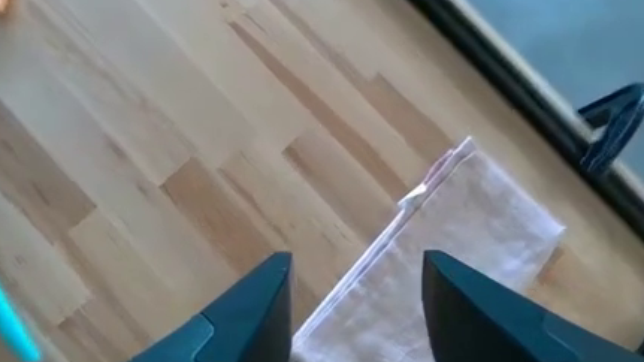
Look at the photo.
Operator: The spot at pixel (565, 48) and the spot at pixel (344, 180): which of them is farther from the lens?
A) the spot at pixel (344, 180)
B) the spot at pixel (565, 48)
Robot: B
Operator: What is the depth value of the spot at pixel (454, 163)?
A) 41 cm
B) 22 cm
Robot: A
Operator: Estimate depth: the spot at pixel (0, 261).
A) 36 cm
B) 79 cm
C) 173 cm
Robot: A
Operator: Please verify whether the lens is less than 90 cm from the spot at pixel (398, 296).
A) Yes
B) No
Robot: A
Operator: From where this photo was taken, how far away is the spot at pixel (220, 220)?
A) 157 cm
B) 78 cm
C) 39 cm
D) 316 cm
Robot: C
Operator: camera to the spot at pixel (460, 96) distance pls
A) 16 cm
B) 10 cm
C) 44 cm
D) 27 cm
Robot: C
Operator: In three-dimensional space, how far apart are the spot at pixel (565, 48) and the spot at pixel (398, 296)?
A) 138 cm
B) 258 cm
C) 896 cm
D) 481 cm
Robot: A
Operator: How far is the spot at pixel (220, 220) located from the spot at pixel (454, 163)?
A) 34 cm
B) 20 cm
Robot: B
